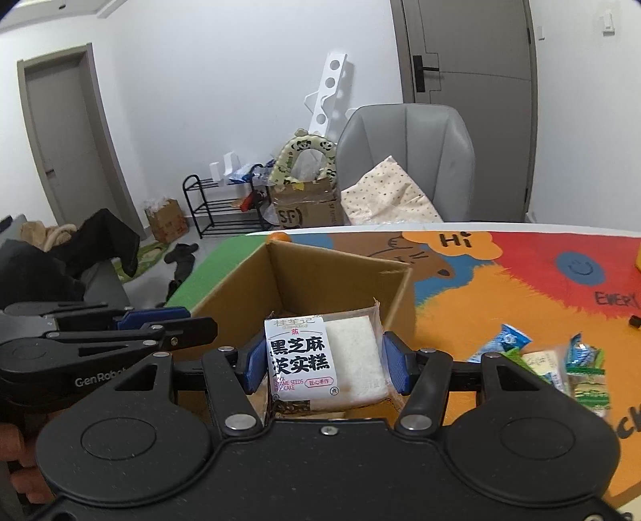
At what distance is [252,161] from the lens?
2019 mm

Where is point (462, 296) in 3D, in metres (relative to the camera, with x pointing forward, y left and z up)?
(0.352, -0.169, -0.040)

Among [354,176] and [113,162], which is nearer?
[354,176]

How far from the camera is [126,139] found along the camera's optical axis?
6.760 feet

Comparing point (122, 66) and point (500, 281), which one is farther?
point (122, 66)

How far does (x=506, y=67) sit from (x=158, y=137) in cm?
259.9

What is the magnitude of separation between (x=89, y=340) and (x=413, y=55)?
1917mm

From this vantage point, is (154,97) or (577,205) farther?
(154,97)

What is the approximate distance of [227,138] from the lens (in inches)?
76.49

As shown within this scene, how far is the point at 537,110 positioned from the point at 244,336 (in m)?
2.031

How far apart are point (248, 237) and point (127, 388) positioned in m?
0.525

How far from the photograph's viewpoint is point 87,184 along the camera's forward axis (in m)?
1.899

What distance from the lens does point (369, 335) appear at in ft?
0.434

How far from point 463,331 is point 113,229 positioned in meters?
1.575

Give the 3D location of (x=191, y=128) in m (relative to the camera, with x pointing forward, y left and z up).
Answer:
(1.939, 1.049, 1.038)

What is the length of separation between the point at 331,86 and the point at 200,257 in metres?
1.475

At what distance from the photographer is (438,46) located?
4.363 feet

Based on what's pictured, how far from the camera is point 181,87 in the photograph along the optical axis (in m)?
1.749

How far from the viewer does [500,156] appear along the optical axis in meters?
1.623

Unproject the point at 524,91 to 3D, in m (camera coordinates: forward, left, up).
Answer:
(1.330, -1.207, 1.068)

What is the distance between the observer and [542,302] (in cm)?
31.3

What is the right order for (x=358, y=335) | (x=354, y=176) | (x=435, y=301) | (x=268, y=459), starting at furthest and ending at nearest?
1. (x=354, y=176)
2. (x=435, y=301)
3. (x=358, y=335)
4. (x=268, y=459)

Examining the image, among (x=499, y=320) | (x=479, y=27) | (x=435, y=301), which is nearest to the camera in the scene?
(x=499, y=320)
